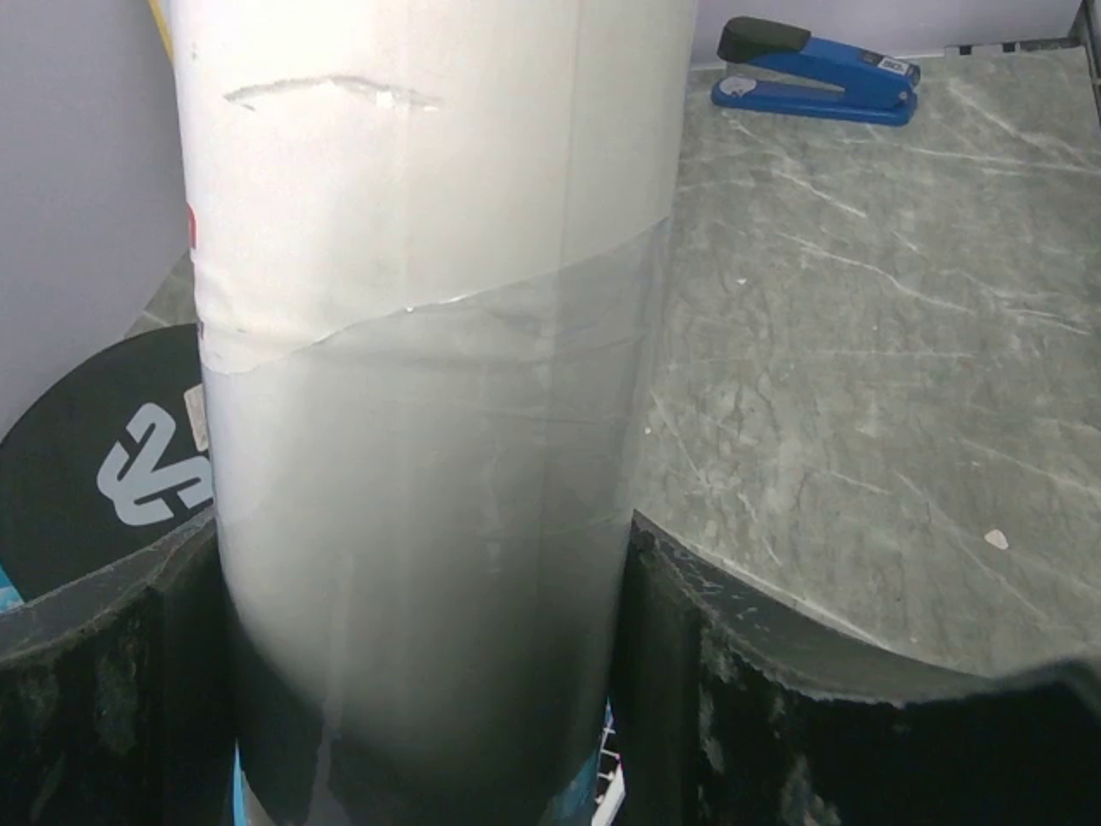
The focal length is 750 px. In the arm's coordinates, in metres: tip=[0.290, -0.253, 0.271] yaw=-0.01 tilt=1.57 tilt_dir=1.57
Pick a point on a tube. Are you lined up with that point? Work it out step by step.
Tube: at (432, 141)
Where the gripper would land if lowered vertically: (433, 504)
Gap right in the picture ≈ 0.026 m
Gap up in the picture ≈ -0.012 m (measured in the arm's xy plane; from this camera angle, the point appears above the landing spot)
Picture right, in the arm's axes = (cos(yaw), sin(yaw)) = (cos(-0.01), sin(-0.01)) = (1.000, -0.010)
Picture up, in the arm's axes = (-sin(yaw), cos(yaw)) = (0.010, 1.000)
Move = gap right × picture right + gap up × picture up = 0.026 × (1.000, -0.010) + (-0.012) × (0.010, 1.000) = (0.026, -0.012) m
Goal = tip + move = (0.290, -0.253) + (0.026, -0.012) = (0.316, -0.265) m
Length of the move = √(0.026² + (-0.012)²) = 0.029 m
Lined up (within 0.02 m)? 0.029 ≥ 0.02, so no
